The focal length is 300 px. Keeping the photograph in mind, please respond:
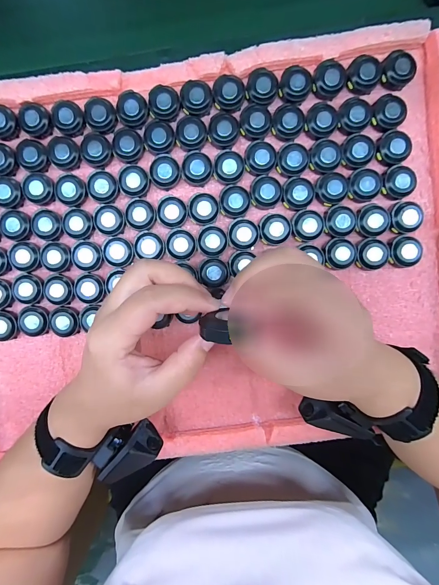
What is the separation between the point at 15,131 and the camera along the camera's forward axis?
0.271 metres

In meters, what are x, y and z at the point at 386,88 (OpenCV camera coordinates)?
(0.156, -0.194, 0.309)

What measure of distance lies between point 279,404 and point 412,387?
12.3 centimetres

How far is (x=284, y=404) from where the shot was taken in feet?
1.041

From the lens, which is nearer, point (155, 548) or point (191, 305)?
point (191, 305)

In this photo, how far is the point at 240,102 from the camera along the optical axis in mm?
289

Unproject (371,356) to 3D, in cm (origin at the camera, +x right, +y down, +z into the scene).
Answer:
(9.3, 4.0, 20.1)

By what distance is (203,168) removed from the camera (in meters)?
0.284

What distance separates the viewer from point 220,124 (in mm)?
283

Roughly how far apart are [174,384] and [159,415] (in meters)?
0.146

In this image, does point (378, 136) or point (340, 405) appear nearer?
point (340, 405)

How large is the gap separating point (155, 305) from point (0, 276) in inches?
8.35

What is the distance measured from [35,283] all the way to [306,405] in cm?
27.5

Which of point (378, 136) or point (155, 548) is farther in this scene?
point (378, 136)

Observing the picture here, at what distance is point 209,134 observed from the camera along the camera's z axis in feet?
0.939

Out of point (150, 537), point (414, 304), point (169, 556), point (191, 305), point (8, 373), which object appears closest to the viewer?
point (191, 305)

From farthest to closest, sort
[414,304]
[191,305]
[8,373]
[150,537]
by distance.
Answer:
[414,304], [8,373], [150,537], [191,305]

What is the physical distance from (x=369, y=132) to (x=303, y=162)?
2.83 inches

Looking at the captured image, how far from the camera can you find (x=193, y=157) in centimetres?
28.4

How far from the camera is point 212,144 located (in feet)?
0.965

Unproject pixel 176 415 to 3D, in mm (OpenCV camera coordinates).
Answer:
(-46, 126, 306)

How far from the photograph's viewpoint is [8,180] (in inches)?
10.75

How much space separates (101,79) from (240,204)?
6.86 inches
